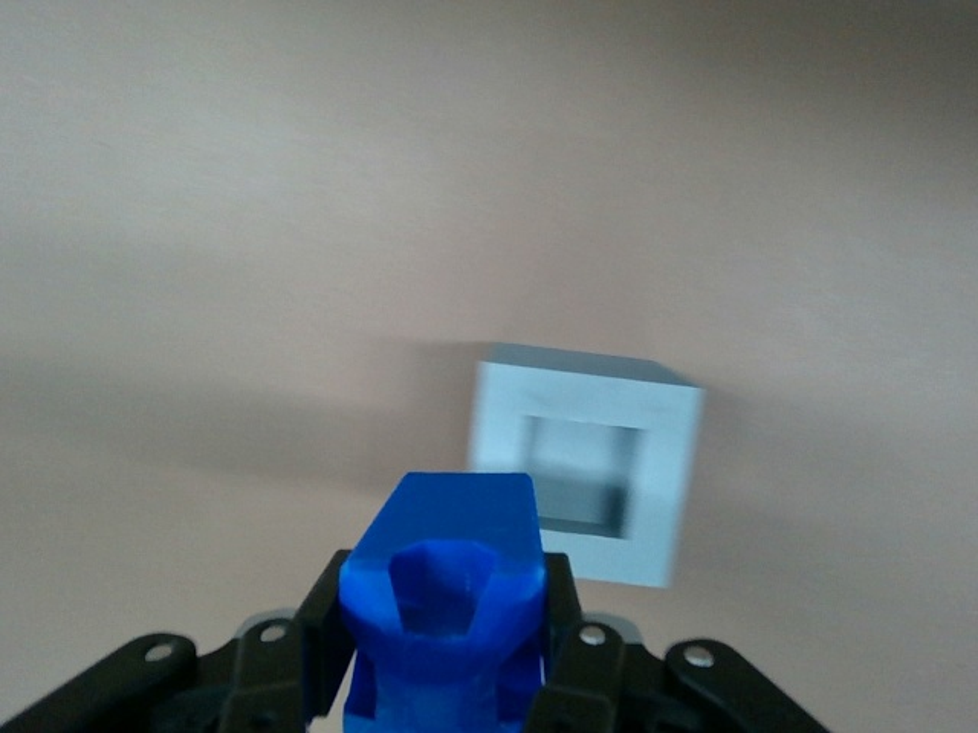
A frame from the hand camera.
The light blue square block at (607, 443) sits 26 cm from the camera.
